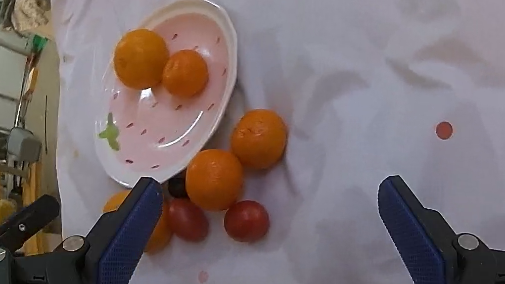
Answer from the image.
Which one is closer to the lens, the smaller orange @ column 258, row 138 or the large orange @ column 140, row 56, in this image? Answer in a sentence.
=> When the smaller orange @ column 258, row 138 and the large orange @ column 140, row 56 are compared by distance to the camera, the closer is the smaller orange.
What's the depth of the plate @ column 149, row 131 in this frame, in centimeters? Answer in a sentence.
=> Along the camera's viewing axis, the plate @ column 149, row 131 is 29.7cm out.
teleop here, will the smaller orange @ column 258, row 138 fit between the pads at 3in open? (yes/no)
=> Yes.
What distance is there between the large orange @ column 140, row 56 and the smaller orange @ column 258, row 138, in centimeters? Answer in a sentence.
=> Measured in 3D, the distance from the large orange @ column 140, row 56 to the smaller orange @ column 258, row 138 is 15.7cm.
